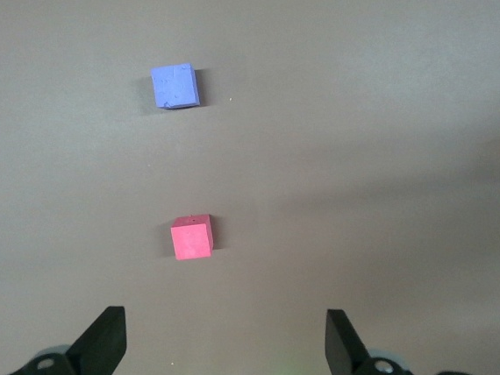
1. Side of the red-pink cube near (190, 231) with respect to the end effector: left or right?
A) right
B) left
B
2. Along the direction of approach, how far does the purple-blue cube near (175, 87) lie ahead of the tips?
A) 0.374 m
B) 0.120 m
C) 0.660 m
D) 0.212 m
A
3. To grab the purple-blue cube near (175, 87), do I steer left or right?
A) left
B) right
A
4. Would the hand remain short of the red-pink cube near (190, 231) following a 0.56 m forward move along its axis?
A) Yes
B) No
B
